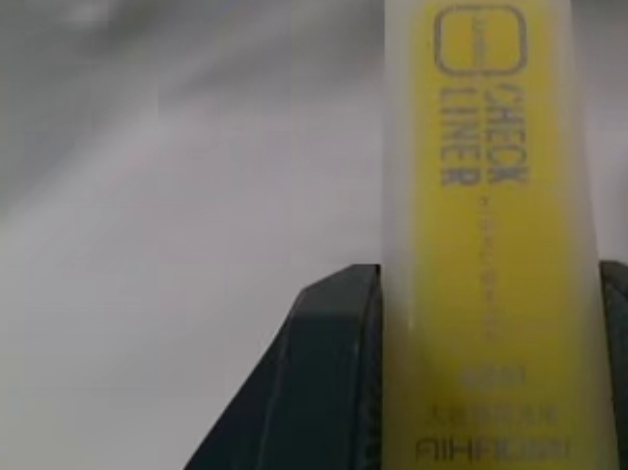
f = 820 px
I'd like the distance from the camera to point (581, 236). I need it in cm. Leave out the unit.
8.4

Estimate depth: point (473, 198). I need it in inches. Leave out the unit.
3.4

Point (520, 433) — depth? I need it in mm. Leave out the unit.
78

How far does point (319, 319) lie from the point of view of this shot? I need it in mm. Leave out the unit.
79

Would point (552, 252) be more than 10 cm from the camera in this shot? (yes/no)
No

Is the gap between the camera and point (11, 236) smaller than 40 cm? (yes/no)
Yes

